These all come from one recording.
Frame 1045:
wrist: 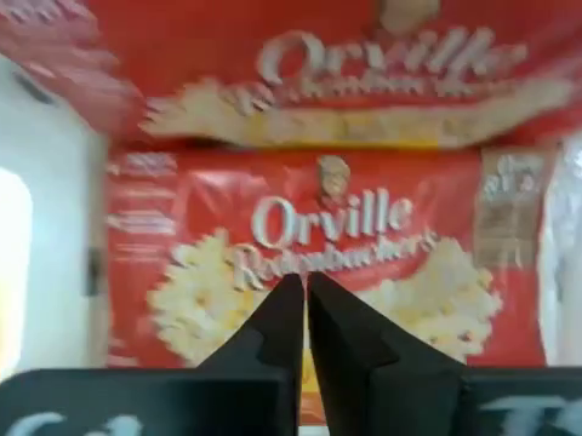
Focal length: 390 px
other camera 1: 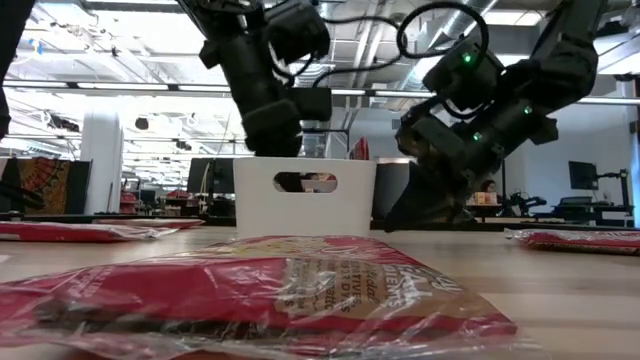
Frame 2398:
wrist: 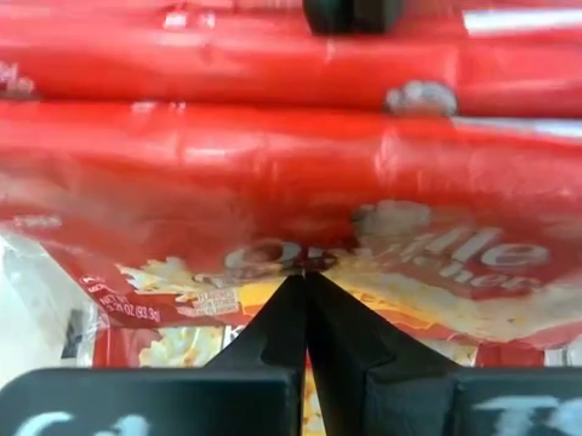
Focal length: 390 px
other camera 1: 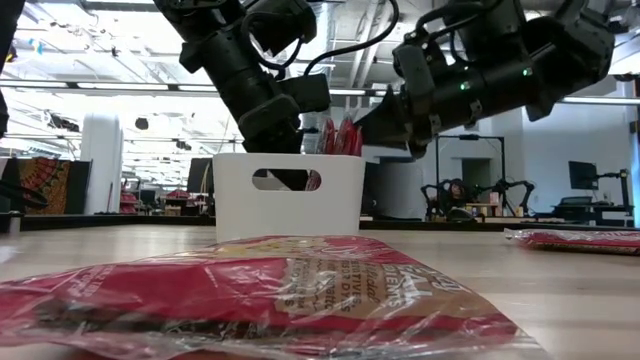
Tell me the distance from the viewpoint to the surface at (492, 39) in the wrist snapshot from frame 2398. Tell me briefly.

6.4 cm.

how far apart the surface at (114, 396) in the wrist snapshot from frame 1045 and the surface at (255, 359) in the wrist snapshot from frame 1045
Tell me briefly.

Just about 2.9 cm.

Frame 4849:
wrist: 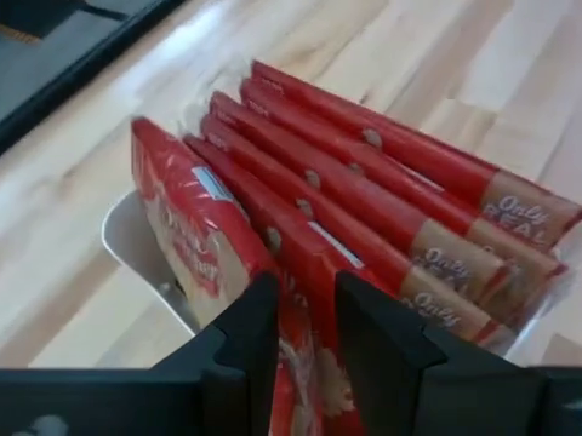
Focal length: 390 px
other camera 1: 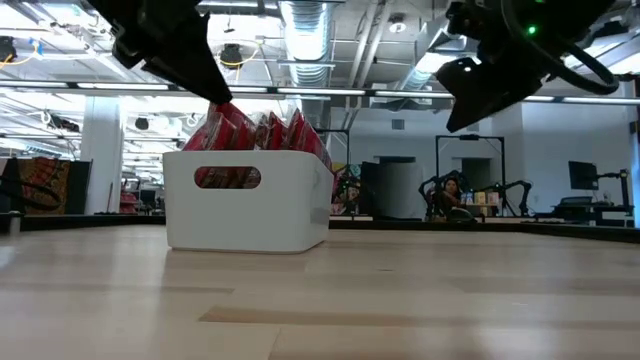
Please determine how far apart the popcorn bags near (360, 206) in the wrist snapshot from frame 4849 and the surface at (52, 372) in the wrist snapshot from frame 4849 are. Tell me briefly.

I'd say 13.0 cm.

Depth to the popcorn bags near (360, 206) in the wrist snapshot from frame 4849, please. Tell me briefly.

Roughly 15.3 cm from the viewpoint.

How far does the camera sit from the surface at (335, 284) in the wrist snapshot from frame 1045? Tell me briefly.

The surface at (335, 284) in the wrist snapshot from frame 1045 sits about 9.7 cm away.

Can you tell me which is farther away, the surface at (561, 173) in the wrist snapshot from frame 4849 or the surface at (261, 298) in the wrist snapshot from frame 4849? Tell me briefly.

The surface at (561, 173) in the wrist snapshot from frame 4849 is the farther one.

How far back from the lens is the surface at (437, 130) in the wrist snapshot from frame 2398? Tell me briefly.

Roughly 6.6 cm from the viewpoint.

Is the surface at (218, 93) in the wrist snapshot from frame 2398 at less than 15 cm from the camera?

Yes.

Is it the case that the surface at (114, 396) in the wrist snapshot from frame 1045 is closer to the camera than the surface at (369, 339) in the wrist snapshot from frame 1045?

Yes.

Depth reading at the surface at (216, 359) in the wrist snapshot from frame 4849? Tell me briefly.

Looks like 6.0 cm.

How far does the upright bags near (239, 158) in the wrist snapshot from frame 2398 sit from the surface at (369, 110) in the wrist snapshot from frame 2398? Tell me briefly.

I'd say 2.3 cm.

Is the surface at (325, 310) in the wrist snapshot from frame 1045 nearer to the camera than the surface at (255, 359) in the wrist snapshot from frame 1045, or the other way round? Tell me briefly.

The surface at (255, 359) in the wrist snapshot from frame 1045 is closest.

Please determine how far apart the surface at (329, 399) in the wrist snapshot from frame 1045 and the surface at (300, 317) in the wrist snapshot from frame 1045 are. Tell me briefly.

Somewhere around 2.1 cm.

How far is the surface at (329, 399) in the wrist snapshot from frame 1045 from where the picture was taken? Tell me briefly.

Close to 8.3 cm.

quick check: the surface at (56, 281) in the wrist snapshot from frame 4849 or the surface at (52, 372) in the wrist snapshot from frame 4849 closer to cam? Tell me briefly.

The surface at (52, 372) in the wrist snapshot from frame 4849.

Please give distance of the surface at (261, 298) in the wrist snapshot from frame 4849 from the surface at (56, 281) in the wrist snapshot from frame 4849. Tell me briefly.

~30.5 cm

